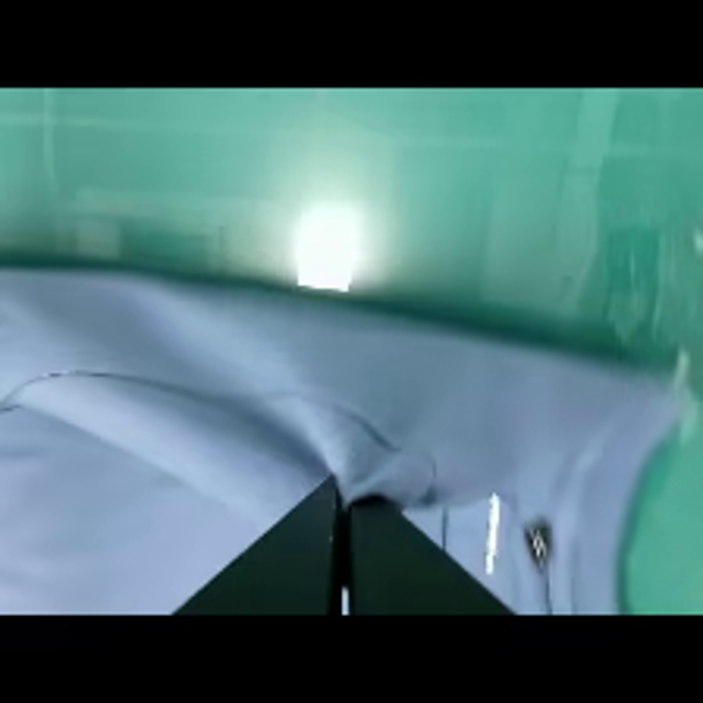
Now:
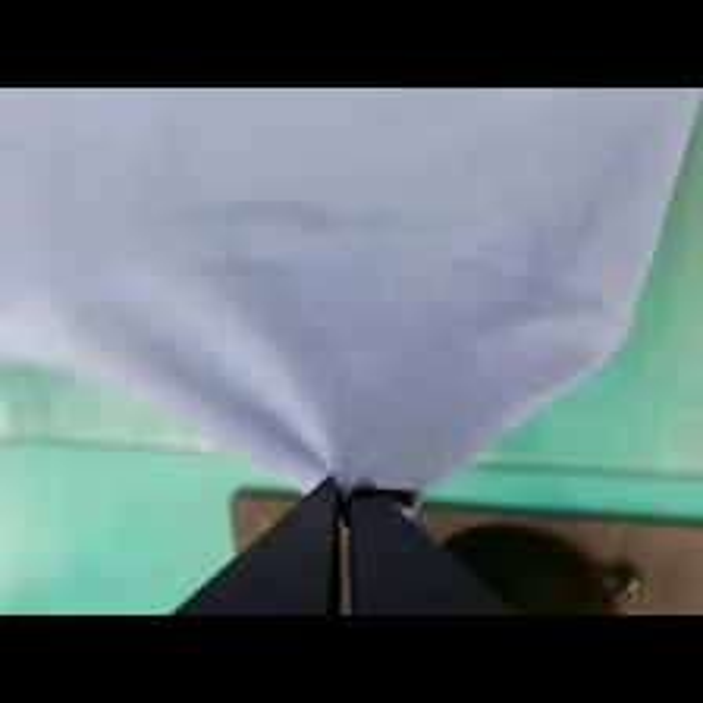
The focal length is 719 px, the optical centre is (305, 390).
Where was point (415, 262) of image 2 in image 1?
out of view
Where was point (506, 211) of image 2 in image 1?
out of view
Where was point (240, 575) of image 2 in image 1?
on the gripper
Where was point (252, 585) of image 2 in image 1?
on the gripper
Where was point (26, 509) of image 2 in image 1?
out of view
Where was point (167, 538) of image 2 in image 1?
out of view
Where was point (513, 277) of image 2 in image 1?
out of view
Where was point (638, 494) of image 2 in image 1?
out of view
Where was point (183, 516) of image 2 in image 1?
out of view
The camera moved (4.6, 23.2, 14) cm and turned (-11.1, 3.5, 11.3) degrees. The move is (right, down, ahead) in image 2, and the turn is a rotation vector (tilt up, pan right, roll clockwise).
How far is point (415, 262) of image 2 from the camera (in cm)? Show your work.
Match in image 1: out of view, so can't triangulate
Depth: about 29.2 cm
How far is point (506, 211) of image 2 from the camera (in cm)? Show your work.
Match in image 1: out of view, so can't triangulate
Depth: about 27.9 cm
